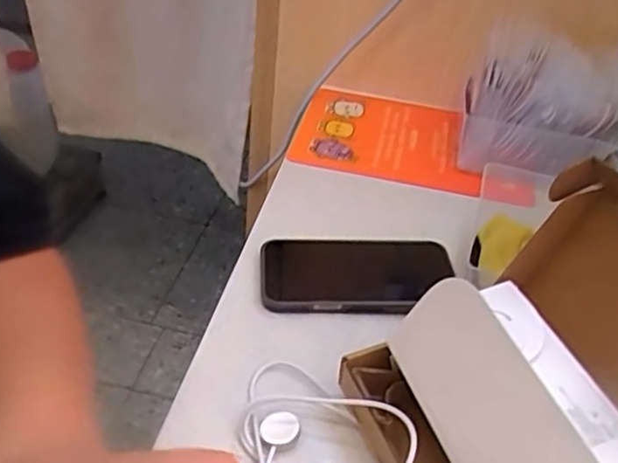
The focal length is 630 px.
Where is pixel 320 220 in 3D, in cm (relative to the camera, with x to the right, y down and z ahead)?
(1.0, -0.9, 54.4)

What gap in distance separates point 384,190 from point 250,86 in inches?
9.63

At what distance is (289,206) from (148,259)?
984 millimetres

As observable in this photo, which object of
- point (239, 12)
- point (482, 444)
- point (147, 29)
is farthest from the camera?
point (147, 29)

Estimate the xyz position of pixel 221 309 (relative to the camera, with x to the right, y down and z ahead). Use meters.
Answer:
(-0.066, 0.059, 0.476)

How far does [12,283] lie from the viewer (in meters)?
0.304

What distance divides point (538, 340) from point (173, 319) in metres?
1.090

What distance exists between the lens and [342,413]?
0.413 m

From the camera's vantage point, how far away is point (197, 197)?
1547 mm

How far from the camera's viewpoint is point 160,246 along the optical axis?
148.5 cm

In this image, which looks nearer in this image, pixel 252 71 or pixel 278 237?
pixel 278 237

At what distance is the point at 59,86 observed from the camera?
900 millimetres

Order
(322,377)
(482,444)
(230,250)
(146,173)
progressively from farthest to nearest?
(146,173) → (230,250) → (322,377) → (482,444)

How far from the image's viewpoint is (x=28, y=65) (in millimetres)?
1157

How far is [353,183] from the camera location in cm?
60.3

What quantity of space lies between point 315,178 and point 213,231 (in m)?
0.892

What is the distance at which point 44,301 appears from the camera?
0.306m

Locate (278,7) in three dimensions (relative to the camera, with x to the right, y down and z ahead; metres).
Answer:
(-0.031, -0.224, 0.631)

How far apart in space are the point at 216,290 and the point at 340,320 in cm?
92.4

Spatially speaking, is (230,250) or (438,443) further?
(230,250)

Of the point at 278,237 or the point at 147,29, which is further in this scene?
the point at 147,29

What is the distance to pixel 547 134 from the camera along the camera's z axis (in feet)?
1.798

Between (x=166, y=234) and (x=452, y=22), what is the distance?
1015 mm
